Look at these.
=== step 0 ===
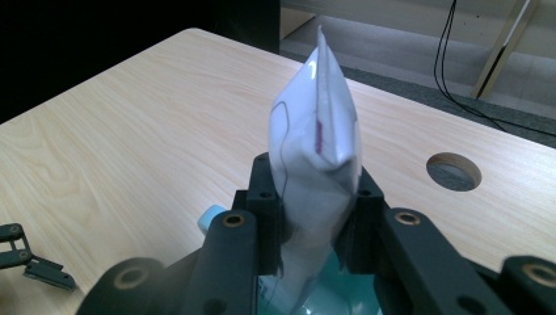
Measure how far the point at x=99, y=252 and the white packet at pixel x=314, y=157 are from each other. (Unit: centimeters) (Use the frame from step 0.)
~28.5cm.

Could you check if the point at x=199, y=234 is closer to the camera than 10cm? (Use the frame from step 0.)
No.

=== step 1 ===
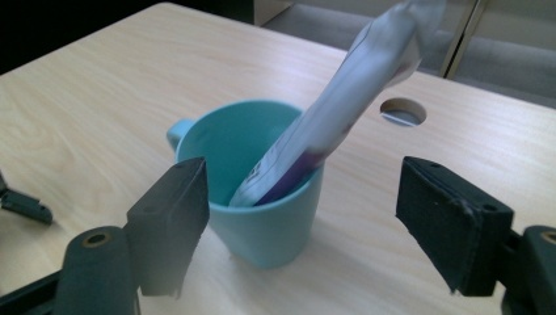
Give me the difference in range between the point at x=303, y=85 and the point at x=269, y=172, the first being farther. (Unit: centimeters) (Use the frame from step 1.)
~20.1cm.

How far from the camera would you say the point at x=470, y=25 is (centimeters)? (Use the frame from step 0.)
~115.5cm.

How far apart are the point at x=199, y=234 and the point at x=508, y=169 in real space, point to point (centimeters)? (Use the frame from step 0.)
~30.9cm.

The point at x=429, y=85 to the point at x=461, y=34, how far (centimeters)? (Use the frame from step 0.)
~28.6cm.

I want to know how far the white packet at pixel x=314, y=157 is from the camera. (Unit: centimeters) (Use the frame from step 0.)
~6.8cm.

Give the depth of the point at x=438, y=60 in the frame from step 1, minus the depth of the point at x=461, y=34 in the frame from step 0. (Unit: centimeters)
21.5cm.

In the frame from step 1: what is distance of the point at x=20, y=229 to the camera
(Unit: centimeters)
~26.0cm.

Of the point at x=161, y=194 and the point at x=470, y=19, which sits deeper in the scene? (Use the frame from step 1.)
The point at x=470, y=19.

